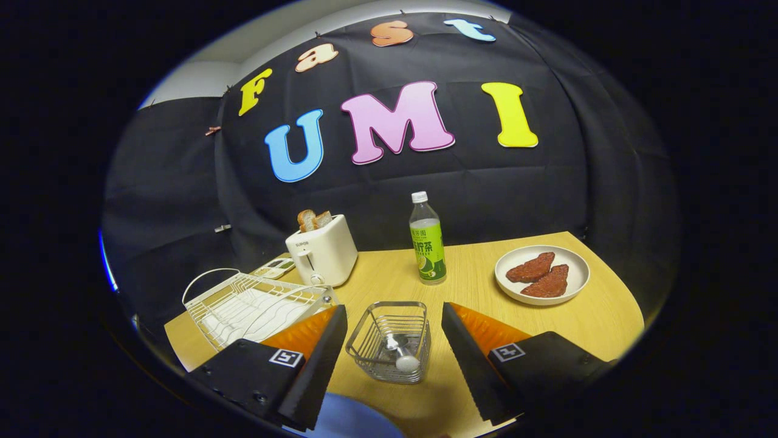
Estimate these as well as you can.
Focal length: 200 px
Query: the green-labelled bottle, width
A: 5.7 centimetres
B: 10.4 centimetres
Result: A: 5.7 centimetres
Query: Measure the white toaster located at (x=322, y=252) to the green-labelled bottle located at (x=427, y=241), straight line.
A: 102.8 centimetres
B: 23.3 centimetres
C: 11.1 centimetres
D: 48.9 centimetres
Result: B: 23.3 centimetres
